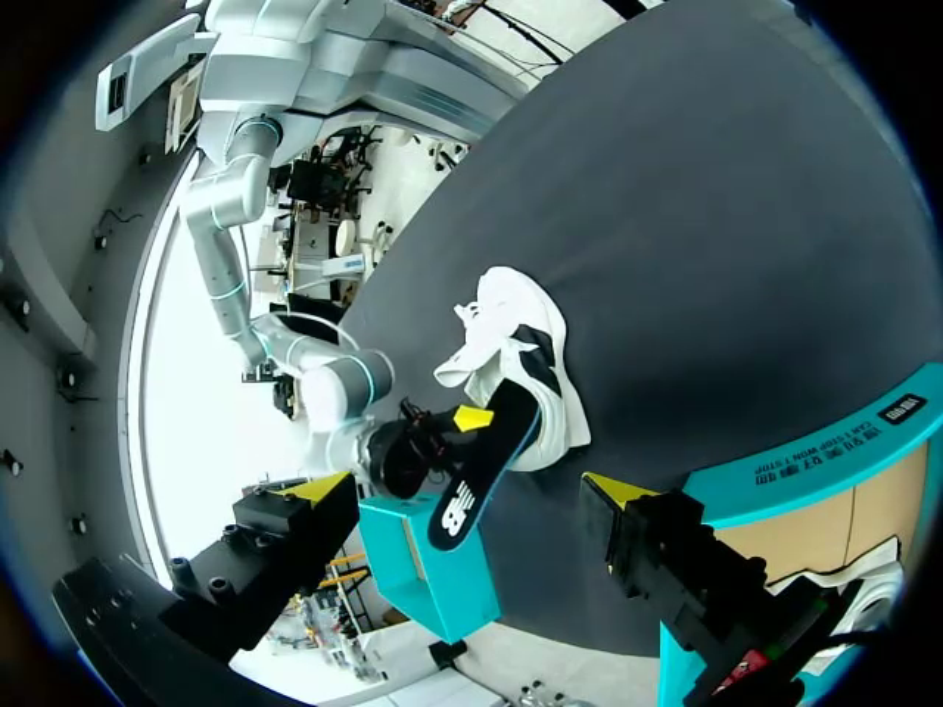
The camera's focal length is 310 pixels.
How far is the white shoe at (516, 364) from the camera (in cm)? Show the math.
True span ≈ 24.1 cm
Opposite edges: (466, 306), (583, 443)
Span in the image = √((583 − 466)² + (443 − 306)²) = 180 px
Distance from the camera = focal length × true span / span in the image = 310 × 24.1 / 180 = 41.5 cm
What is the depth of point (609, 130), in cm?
31.6
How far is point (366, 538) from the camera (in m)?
0.729
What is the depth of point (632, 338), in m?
0.331
